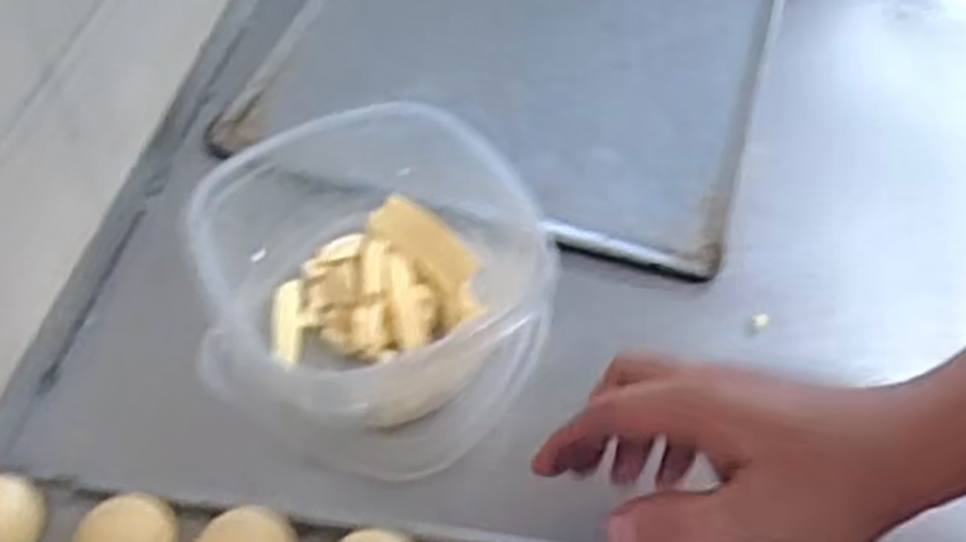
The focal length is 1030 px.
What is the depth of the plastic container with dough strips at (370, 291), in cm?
52.1
